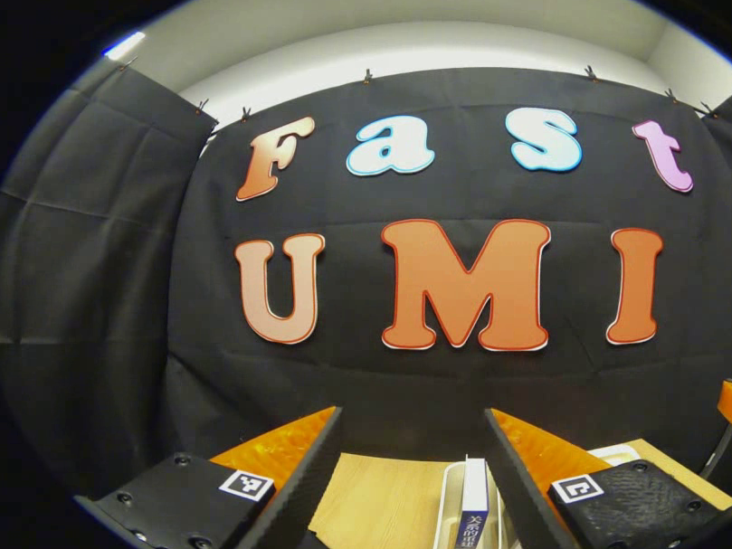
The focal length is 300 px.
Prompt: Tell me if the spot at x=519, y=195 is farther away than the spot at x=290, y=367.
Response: nope

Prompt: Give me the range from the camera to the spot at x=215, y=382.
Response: 83.4 cm

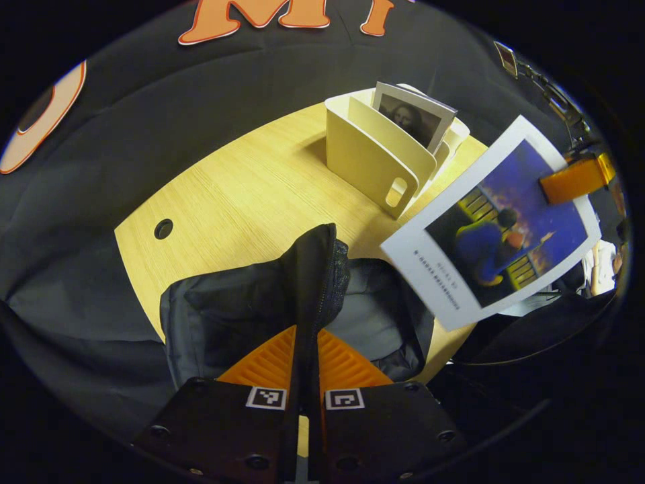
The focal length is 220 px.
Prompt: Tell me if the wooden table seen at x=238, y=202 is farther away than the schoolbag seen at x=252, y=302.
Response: yep

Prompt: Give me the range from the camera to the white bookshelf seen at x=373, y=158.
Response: 34.2 cm

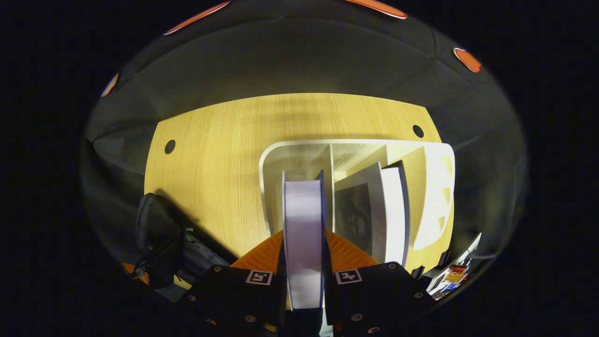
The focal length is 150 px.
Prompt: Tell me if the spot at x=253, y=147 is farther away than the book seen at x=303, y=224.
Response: yep

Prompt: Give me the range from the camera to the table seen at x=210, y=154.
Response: 36.1 cm

